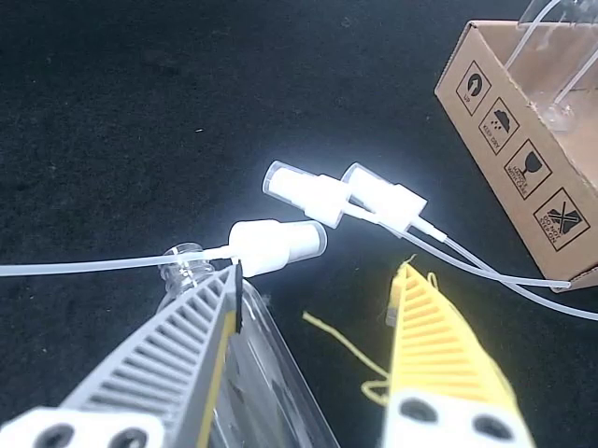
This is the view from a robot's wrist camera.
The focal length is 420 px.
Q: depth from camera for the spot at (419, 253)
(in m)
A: 0.219 m
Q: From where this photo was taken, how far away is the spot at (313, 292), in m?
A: 0.201 m
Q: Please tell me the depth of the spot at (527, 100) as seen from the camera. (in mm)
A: 214 mm
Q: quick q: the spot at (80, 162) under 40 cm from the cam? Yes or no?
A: yes
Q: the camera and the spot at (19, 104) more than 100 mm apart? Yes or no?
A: yes
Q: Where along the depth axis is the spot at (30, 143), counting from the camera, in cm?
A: 23.3 cm
